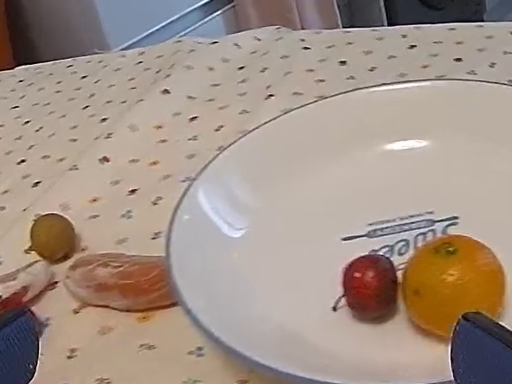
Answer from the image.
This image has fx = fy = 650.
Depth to the red fruit at x=369, y=278, please. (in cm) Roughly is fine. Tell me briefly.
Answer: The estimated depth of the red fruit at x=369, y=278 from the camera is 24 cm.
Tell me how wide the red fruit at x=369, y=278 is. (in cm) Roughly is fine. Tell me briefly.
Answer: The breadth of the red fruit at x=369, y=278 is about 2 cm.
